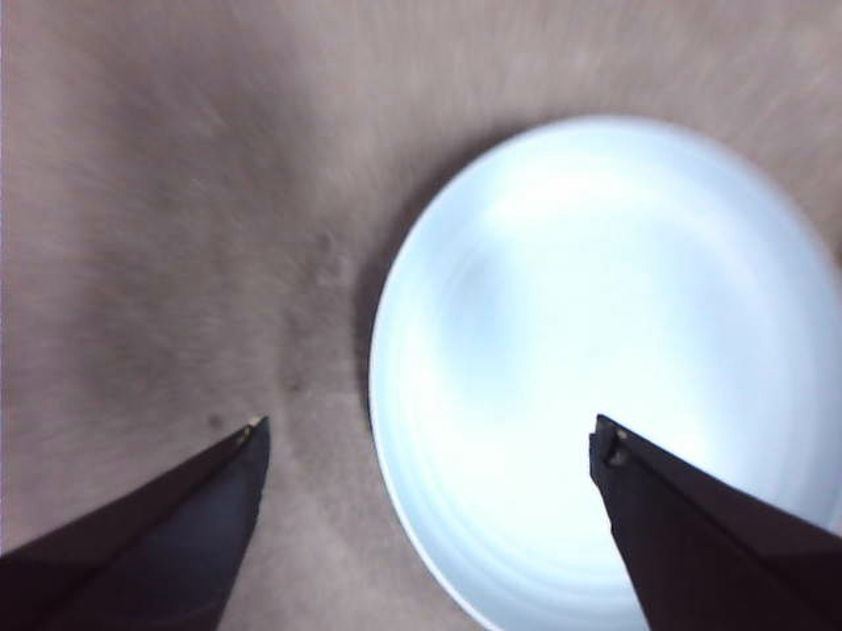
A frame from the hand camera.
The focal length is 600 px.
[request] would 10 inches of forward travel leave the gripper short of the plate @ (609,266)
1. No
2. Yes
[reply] 1. No
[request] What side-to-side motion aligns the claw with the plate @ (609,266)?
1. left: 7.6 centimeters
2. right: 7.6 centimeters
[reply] 2. right: 7.6 centimeters
